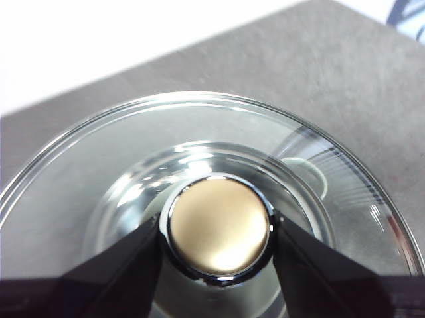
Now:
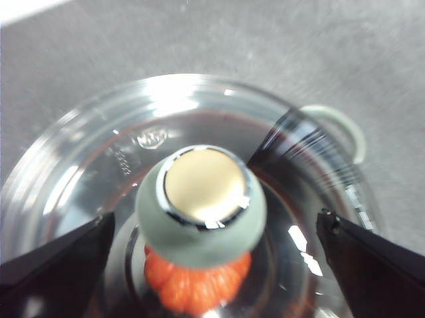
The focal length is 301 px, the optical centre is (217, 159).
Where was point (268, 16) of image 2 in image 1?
[269, 88]
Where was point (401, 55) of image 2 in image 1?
[377, 121]
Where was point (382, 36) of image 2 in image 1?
[362, 105]
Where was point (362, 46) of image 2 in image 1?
[345, 112]
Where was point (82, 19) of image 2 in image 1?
[125, 88]
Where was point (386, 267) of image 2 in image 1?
on the gripper
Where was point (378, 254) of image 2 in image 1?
on the gripper
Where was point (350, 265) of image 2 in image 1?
on the gripper
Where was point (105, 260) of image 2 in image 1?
on the gripper
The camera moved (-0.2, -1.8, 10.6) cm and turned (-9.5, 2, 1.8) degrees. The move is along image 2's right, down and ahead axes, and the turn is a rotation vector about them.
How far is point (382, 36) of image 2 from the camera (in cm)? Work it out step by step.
In image 1: (362, 105)
Lens distortion: small
With the camera's turn undone = (362, 105) rotated by (9.5, -2, -1.8) degrees = (353, 48)
Disparity in x = 353 - 382 = -29 px
Pixels from centre = 353 - 217 = 136 px
Depth = (focal length * move right - pixels from centre * move ahead) / disparity = (301 * (-0.2) - 136 * 10.6) / (-29) = (-60.2 - 1441.6) / (-29) = -1501.8 / (-29) = 51.8 cm
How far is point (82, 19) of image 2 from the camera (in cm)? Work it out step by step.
In image 1: (125, 88)
Lens distortion: small
With the camera's turn undone = (125, 88) rotated by (9.5, -2, -1.8) degrees = (105, 35)
Disparity in x = 105 - 82 = 23 px
Pixels from centre = 105 - 217 = -112 px
Depth = (focal length * move right - pixels from centre * move ahead) / disparity = (301 * (-0.2) - (-112) * 10.6) / 23 = (-60.2 - (-1187.2)) / 23 = 1127 / 23 = 49.0 cm
